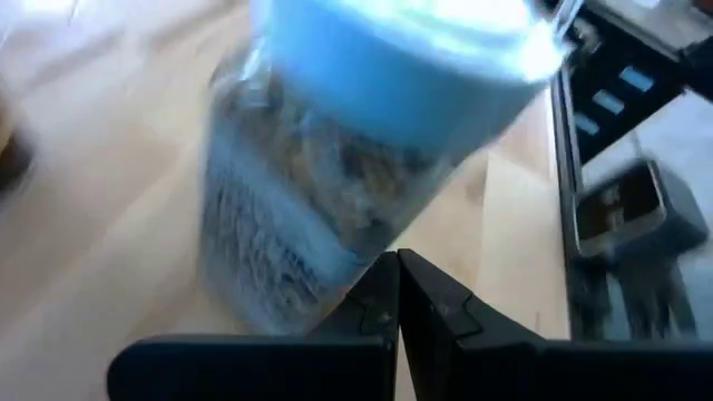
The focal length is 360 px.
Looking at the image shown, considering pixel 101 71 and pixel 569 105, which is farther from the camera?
pixel 569 105

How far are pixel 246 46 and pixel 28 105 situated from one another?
102 mm

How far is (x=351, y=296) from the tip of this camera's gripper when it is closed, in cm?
3.8

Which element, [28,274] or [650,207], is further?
[650,207]

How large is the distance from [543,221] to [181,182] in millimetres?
193

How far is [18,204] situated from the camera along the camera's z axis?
112mm

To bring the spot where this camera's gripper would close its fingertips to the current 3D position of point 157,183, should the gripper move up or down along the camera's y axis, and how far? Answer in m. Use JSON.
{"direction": "up", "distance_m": 0.027}

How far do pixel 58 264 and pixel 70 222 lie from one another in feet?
0.05

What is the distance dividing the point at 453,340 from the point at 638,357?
0.089 ft

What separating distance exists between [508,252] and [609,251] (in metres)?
0.05

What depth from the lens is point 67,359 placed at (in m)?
0.10

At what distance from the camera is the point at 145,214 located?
125mm

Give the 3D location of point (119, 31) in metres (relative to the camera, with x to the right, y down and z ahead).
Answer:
(-0.112, -0.080, 0.166)

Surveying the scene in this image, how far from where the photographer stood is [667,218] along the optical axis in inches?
6.31

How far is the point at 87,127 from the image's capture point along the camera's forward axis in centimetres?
13.5

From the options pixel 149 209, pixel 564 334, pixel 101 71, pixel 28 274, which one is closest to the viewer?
pixel 28 274

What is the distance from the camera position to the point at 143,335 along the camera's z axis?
0.347 feet

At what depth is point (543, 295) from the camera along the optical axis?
0.18 m

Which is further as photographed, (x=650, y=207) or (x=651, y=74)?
(x=651, y=74)

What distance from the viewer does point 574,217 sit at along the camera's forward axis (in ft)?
0.68

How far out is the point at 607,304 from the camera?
17.7 centimetres

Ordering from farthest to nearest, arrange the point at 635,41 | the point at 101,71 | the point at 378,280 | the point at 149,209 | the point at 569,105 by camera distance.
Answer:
the point at 635,41
the point at 569,105
the point at 101,71
the point at 149,209
the point at 378,280

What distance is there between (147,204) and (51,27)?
9.8cm

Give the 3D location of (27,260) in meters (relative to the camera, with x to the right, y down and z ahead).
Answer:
(-0.097, 0.017, 0.105)

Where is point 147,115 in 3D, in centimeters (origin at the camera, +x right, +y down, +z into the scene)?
(-8.7, -3.6, 14.8)

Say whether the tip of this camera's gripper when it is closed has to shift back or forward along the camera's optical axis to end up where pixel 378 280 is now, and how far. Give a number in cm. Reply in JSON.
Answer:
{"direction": "back", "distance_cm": 2.8}

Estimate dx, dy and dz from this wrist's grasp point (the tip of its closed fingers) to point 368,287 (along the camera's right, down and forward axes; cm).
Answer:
(-0.8, -0.1, -3.2)
